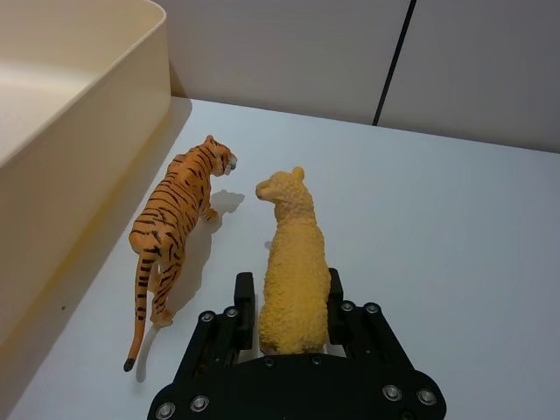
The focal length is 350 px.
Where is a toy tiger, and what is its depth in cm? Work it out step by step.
Position in the image: (179, 199)
Endpoints: (128, 236), (183, 259)
Apparent size = sqrt((183 - 128)^2 + (259 - 236)^2) = 60 px
Real size: about 2.7 cm
Depth = focal length * real size / apparent size = 350 * 2.7 / 60 = 15.8 cm
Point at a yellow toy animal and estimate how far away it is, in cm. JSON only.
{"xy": [292, 319], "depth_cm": 13.7}
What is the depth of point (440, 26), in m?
0.252
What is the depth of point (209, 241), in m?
0.213
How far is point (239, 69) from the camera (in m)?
0.303
